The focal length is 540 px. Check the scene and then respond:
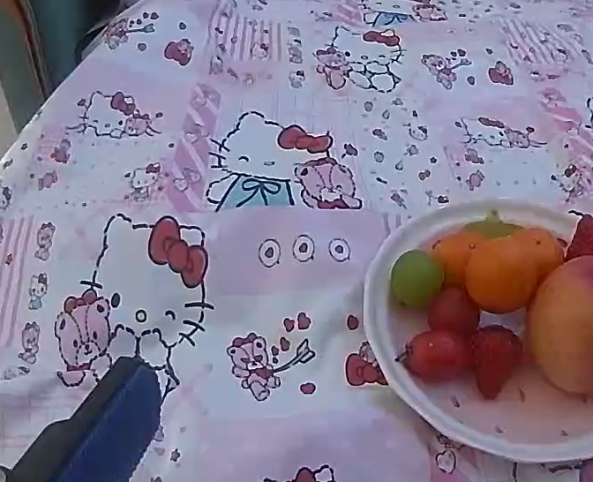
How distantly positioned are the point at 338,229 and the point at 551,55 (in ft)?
1.190

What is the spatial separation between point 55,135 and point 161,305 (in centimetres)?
17.6

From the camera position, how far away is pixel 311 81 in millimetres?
503

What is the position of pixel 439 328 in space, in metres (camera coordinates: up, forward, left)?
(-0.053, 0.312, -0.084)

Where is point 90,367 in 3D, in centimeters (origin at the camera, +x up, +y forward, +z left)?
(-7.6, 30.6, 12.6)

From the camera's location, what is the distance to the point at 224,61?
51.0 cm

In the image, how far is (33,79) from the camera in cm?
49.1

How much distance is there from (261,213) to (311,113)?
5.88 inches

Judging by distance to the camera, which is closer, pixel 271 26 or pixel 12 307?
pixel 12 307

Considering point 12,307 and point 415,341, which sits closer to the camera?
point 415,341

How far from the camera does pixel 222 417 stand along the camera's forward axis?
10.77 inches

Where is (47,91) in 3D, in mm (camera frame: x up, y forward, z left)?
(146, 503, 261)

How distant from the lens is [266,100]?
48.0 cm

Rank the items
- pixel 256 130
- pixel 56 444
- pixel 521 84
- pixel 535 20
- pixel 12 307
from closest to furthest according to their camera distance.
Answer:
pixel 56 444 < pixel 12 307 < pixel 256 130 < pixel 521 84 < pixel 535 20

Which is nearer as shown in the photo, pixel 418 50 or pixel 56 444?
pixel 56 444

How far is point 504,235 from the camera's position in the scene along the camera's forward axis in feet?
1.195

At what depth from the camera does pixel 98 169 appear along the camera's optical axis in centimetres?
38.9

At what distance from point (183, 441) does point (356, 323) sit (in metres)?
0.128

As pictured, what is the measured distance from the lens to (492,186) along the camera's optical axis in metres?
0.395

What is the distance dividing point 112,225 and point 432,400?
22.9 centimetres

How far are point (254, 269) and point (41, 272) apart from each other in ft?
0.476

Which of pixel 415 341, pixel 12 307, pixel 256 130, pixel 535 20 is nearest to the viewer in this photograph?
pixel 415 341

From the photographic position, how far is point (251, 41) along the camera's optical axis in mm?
536
